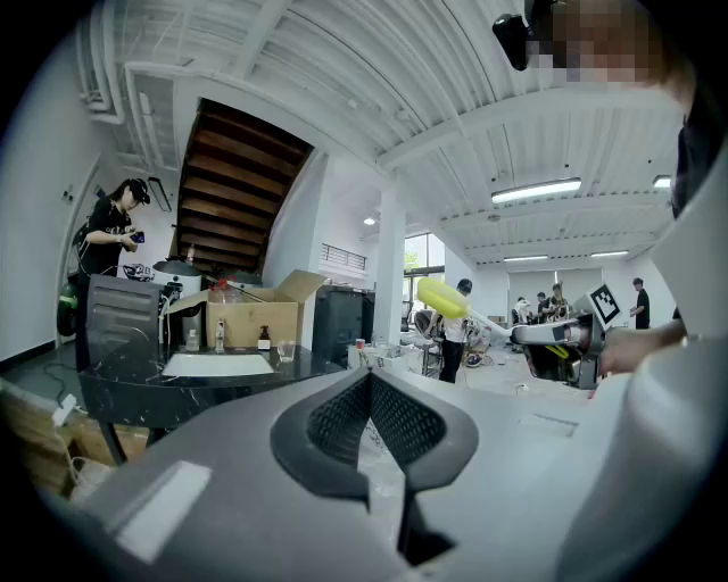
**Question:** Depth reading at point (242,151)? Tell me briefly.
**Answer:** Somewhere near 4.1 feet.

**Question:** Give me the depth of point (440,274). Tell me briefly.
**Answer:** Somewhere near 16.6 feet.

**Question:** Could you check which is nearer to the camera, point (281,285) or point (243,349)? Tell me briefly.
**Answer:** The closer one is point (243,349).

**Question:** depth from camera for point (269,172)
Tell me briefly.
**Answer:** The depth is 5.1 feet.

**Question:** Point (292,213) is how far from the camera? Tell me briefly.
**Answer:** Somewhere near 6.3 feet.

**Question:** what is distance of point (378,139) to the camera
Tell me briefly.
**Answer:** About 5.0 feet from the camera.

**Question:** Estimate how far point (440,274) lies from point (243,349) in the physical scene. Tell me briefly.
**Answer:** Best guess: 17.2 feet.

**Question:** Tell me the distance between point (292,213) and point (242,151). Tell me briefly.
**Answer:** Roughly 2.9 feet in a straight line.

